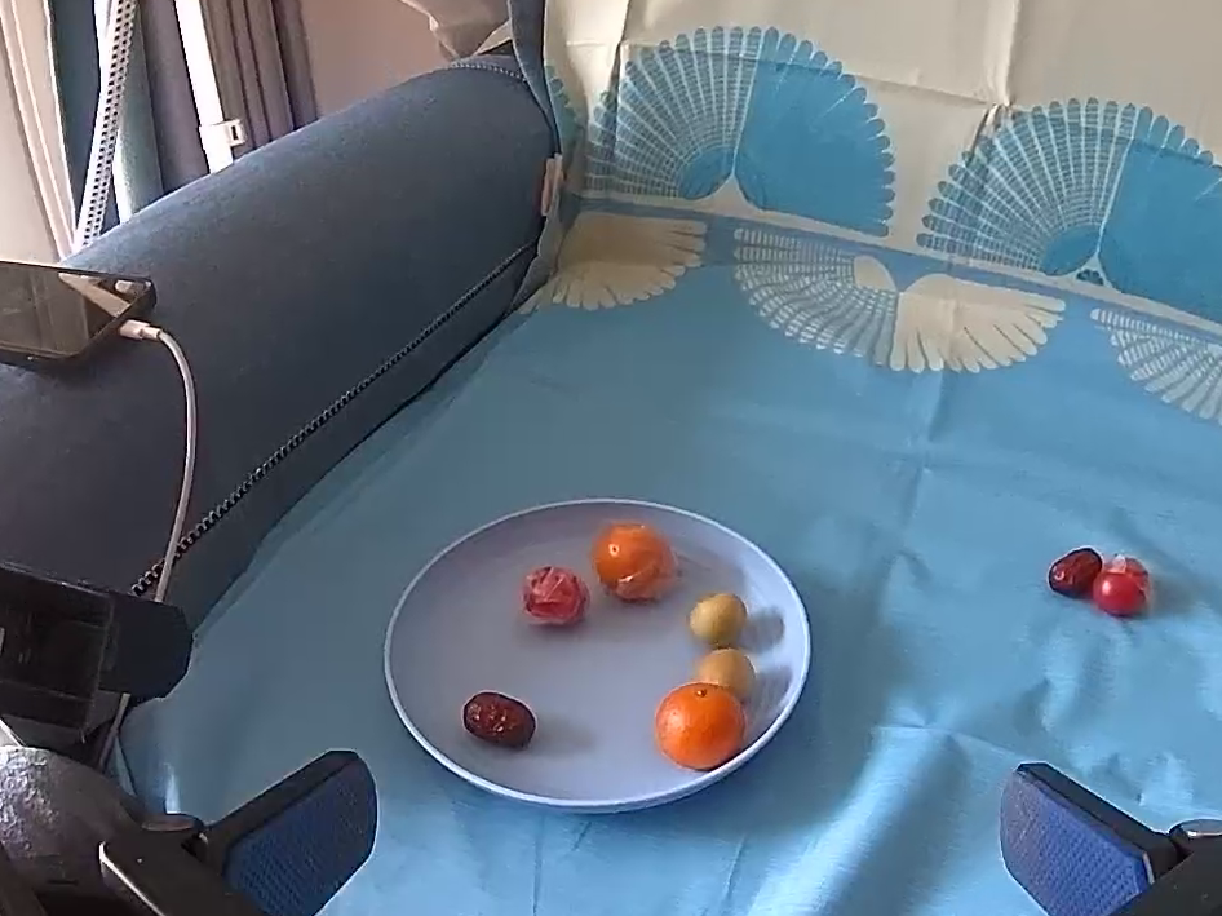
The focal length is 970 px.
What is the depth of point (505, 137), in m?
0.739
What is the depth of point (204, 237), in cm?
51.2
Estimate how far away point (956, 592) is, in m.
0.512
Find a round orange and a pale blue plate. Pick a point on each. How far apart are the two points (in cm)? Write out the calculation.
Round orange: at (700, 725), depth ≈ 40.8 cm
Pale blue plate: at (593, 678), depth ≈ 45.9 cm
Offset across the image ≈ 5.2 cm
Depth offset = 45.9 − 40.8 = 5.1 cm
Distance = √(offset across the image² + depth offset²) = √(5.2² + 5.1²) = 7.3 cm
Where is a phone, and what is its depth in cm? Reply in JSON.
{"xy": [4, 312], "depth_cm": 41.7}
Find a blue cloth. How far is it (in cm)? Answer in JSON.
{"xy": [837, 883], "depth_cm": 36.7}
